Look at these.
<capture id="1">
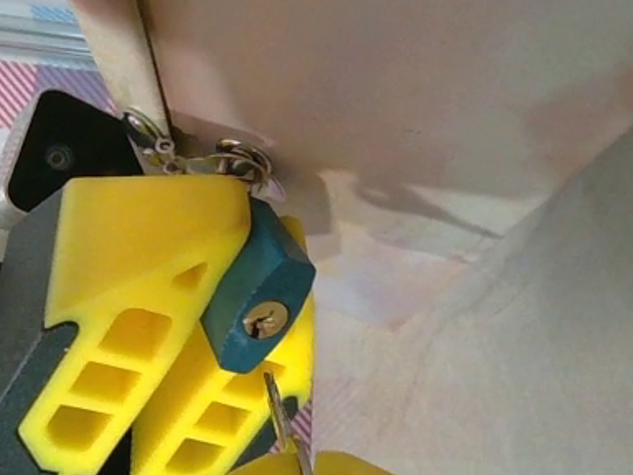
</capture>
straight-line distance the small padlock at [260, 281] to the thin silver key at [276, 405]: 3.4 cm
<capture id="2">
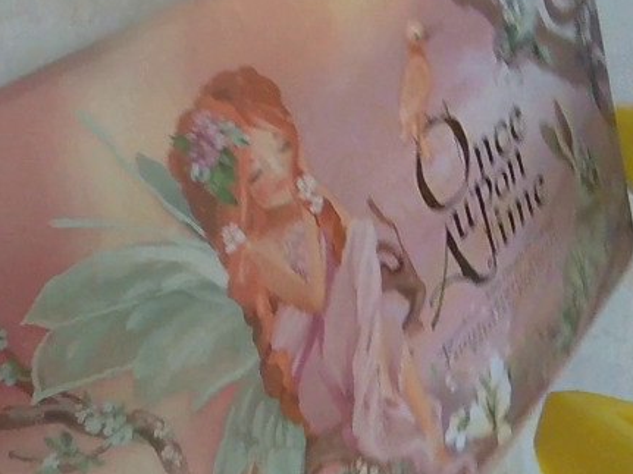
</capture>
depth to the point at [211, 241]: 11.5 cm
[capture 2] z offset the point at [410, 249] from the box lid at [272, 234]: 3.2 cm
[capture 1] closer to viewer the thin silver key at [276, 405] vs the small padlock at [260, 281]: the small padlock
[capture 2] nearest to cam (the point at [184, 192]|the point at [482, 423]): the point at [184, 192]
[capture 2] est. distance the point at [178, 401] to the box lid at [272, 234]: 3.9 cm
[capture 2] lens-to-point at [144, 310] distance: 10.6 cm
